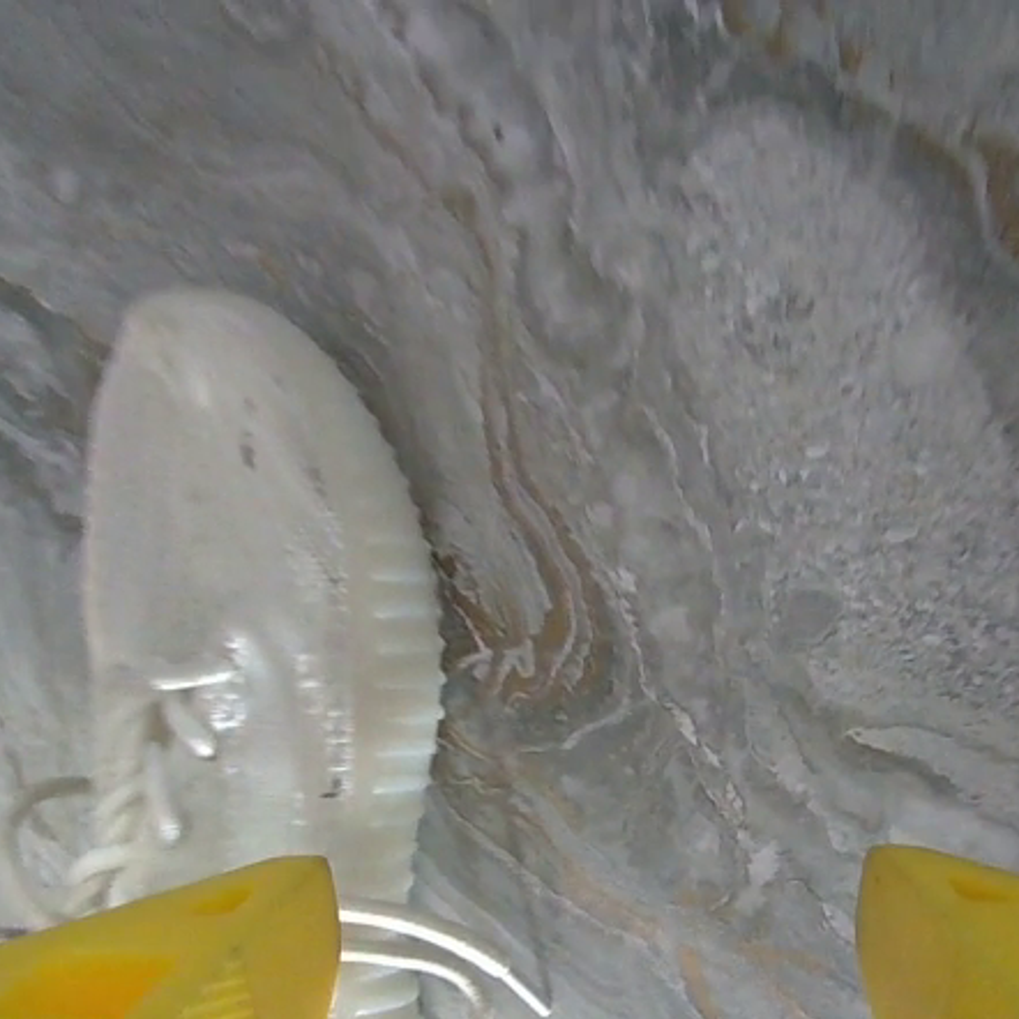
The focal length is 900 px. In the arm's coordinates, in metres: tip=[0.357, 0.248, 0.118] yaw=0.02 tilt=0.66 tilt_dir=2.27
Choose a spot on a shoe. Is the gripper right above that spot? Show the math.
Shoe: at (259, 589)
Spot straight below the gripper: (808, 751)
Offset right in the picture: about -0.115 m
Offset up in the picture: about 0.035 m
Picture right, in the arm's axes = (cos(yaw), sin(yaw)) = (cos(0.02), sin(0.02)) = (1.000, 0.020)
Picture up, in the arm's axes = (-sin(yaw), cos(yaw)) = (-0.020, 1.000)
Move = offset right * picture right + offset up * picture up = -0.115 * (1.000, 0.020) + 0.035 * (-0.020, 1.000) = (-0.116, 0.033) m
Goal = tip + move = (0.357, 0.248) + (-0.116, 0.033) = (0.241, 0.281) m
Distance to move = sqrt((-0.116)^2 + 0.033^2) = 0.121 m
Lined up (within 0.02 m)? 0.121 >= 0.02, so no
